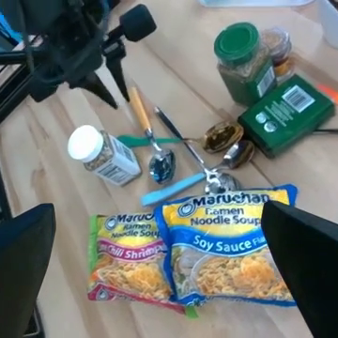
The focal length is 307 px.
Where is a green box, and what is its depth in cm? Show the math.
Position in the image: (287, 107)
Edges: (270, 92), (304, 136)
Size in pixels = √((304 − 270)² + (136 − 92)²) = 56 px
Real size ≈ 6.1 cm
Depth = focal length × real size / size in pixels = 307 × 6.1 / 56 = 33.4 cm
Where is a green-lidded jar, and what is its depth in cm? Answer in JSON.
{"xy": [240, 56], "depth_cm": 29.4}
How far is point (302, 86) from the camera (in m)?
0.327
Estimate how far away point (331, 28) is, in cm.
33.5
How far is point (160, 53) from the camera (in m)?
0.497
